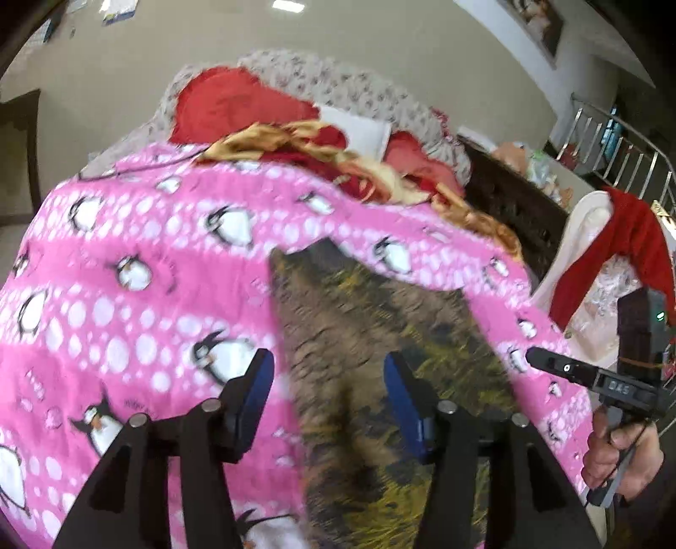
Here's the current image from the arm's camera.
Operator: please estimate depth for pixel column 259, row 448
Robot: 144mm.
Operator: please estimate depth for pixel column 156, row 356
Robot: 150mm.
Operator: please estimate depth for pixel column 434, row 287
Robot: 313mm.
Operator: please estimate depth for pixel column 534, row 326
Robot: 356mm.
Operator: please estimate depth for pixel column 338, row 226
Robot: 291mm.
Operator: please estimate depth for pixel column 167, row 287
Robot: 188mm.
